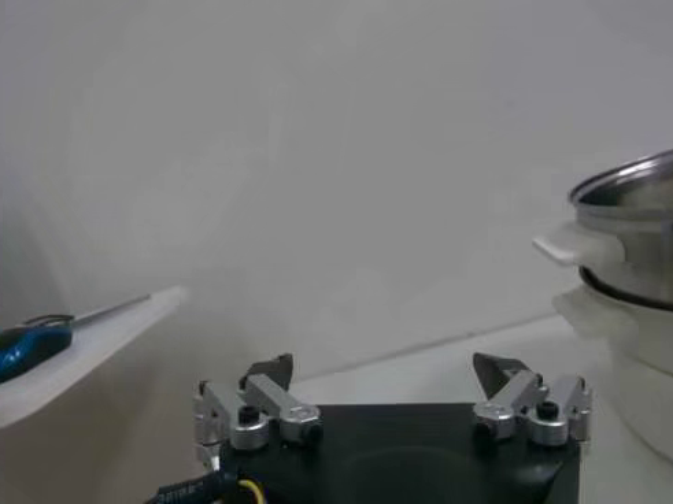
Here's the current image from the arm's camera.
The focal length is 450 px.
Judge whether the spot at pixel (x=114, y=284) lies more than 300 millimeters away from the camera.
Yes
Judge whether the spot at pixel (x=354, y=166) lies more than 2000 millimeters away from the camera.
No
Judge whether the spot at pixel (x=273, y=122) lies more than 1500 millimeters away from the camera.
No
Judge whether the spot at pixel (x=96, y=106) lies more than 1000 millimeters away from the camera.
No
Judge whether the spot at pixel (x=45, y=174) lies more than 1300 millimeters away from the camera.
No
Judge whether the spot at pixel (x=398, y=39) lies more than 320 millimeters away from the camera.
Yes
